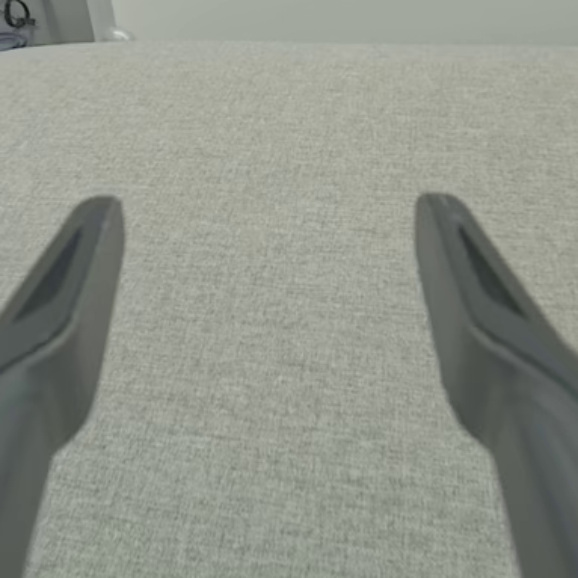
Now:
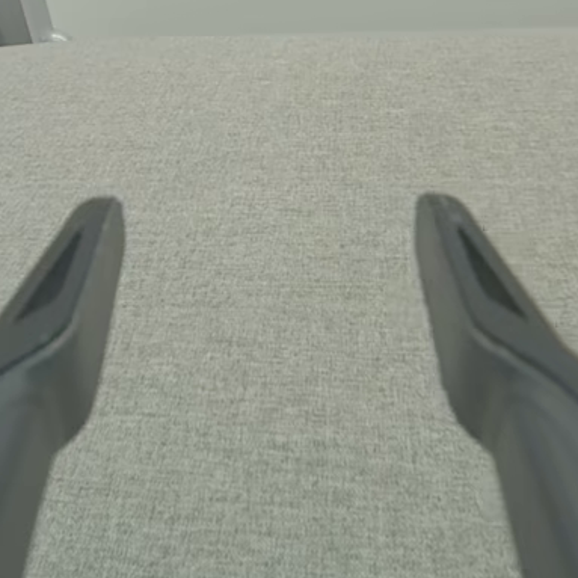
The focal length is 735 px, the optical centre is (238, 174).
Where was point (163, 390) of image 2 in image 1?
[233, 412]
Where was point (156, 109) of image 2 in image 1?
[225, 117]
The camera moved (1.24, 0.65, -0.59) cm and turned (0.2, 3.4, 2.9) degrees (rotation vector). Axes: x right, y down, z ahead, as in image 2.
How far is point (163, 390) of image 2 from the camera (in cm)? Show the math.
In image 1: (233, 412)
Lens distortion: small
Without the rotation = (233, 412) rotated by (-0.2, -3.4, -2.9) degrees = (201, 416)
Disparity in x = 201 - 163 = 38 px
Pixels from centre = 201 - 238 = -37 px
Depth = (focal length * move right - pixels from centre * move ahead) / disparity = (735 * 1.24 - (-37) * (-0.59)) / 38 = (911.4 - 21.83) / 38 = 889.57 / 38 = 23.4 cm
